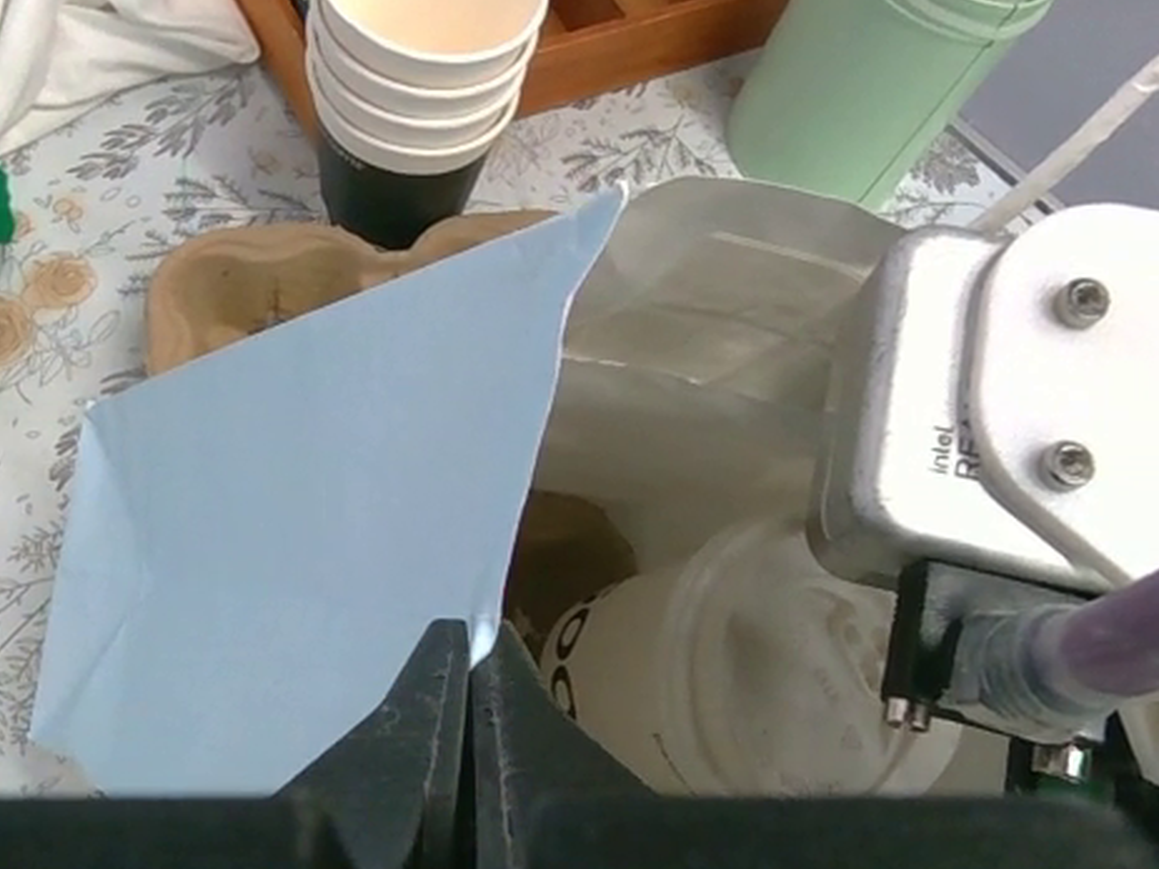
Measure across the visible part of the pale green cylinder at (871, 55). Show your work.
Actual span ≈ 9.9 cm
Opposite edges: (786, 7), (961, 105)
Span in the image = √((961 - 786)² + (105 - 7)²) = 201 px
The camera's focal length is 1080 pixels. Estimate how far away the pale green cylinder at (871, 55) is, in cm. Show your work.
Distance from the camera = focal length · actual span / span in the image = 1080 · 9.9 / 201 = 53.2 cm
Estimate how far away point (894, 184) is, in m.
0.589
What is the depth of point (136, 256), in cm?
50.9
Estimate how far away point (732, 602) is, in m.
0.284
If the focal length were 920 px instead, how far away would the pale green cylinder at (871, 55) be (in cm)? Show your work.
Distance from the camera = focal length · actual span / span in the image = 920 · 9.9 / 201 = 45.3 cm
